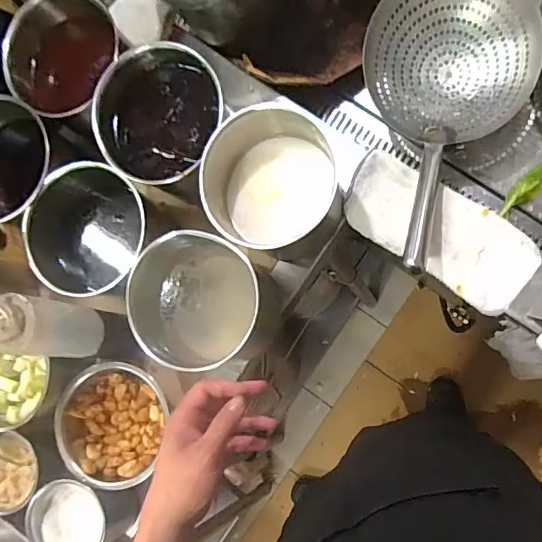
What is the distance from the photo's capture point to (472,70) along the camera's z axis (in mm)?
703

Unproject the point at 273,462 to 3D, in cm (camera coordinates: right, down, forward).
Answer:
(1.4, 60.3, 140.1)

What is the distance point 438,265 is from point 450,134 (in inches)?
7.79

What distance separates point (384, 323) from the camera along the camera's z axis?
1374 millimetres

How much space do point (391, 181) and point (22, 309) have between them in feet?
1.594

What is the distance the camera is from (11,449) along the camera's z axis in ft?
2.376

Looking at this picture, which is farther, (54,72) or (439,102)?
(54,72)

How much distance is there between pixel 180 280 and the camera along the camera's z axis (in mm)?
684

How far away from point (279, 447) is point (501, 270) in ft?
3.365

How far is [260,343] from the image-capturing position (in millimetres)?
724

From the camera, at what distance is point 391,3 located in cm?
70.6

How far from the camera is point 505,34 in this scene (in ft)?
2.204

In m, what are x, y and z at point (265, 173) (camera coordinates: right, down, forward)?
(0.003, -0.129, 0.711)

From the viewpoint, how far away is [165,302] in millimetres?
681

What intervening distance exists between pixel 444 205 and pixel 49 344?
21.10 inches

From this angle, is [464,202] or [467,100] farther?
[467,100]

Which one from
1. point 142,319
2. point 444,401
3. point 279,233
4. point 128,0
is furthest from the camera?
point 444,401

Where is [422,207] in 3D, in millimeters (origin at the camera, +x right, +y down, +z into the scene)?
(207, -81, 616)

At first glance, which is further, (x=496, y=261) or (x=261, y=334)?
(x=261, y=334)

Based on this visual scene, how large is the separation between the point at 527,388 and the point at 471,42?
94.6 cm

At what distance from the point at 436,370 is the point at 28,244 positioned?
1.046 meters

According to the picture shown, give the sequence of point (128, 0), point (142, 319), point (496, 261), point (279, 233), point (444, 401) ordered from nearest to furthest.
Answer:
point (496, 261) → point (142, 319) → point (279, 233) → point (128, 0) → point (444, 401)

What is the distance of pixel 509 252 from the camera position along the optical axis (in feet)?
1.949
